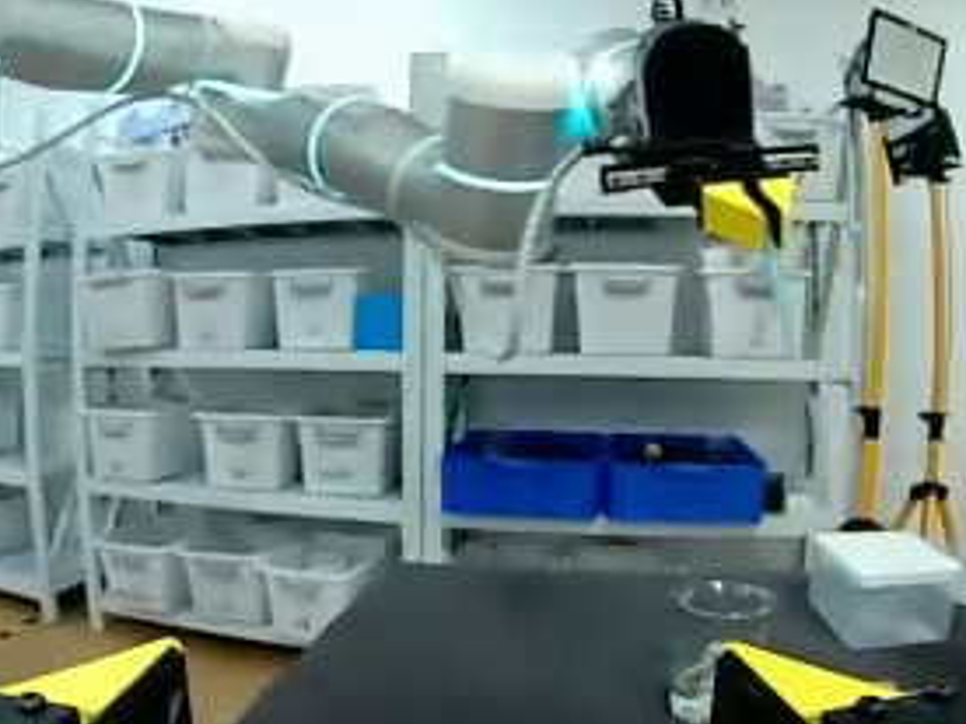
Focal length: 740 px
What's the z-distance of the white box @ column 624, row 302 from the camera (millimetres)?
Roughly 1851 millimetres from the viewpoint.
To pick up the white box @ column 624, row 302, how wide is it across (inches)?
My estimate is 9.7 inches.
